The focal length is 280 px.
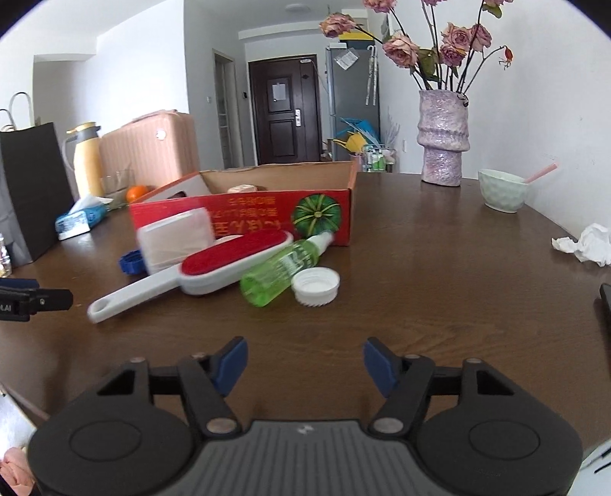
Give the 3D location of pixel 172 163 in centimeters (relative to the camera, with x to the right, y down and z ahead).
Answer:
(-36.0, -30.0, 65.6)

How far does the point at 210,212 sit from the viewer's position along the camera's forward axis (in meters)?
0.336

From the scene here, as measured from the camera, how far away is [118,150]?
62.8 centimetres

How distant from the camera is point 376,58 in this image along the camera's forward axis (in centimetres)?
229.6

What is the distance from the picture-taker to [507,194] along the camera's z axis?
40.9 centimetres

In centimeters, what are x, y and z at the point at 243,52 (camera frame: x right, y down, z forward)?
(-107.2, -376.2, 359.8)

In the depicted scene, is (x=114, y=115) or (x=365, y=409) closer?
(x=365, y=409)

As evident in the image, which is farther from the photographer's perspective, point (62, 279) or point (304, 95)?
point (304, 95)

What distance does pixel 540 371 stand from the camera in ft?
0.477

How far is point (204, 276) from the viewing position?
0.810 ft

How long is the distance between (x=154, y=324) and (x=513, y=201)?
22.96 inches

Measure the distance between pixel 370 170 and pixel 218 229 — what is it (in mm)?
1878

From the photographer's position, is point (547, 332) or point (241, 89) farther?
point (241, 89)

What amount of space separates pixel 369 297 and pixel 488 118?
0.778m

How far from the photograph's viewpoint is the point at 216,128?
10.138ft

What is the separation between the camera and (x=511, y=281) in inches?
9.59

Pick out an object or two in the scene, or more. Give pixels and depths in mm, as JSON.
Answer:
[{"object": "green spray bottle", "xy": [285, 267], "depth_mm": 248}, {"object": "red-and-white lint brush", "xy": [214, 269], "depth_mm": 254}, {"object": "white cap", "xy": [316, 285], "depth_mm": 238}, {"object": "bowl", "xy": [502, 189], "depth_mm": 409}, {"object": "red cardboard box", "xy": [244, 218], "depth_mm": 333}]

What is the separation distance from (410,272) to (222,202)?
0.229 m
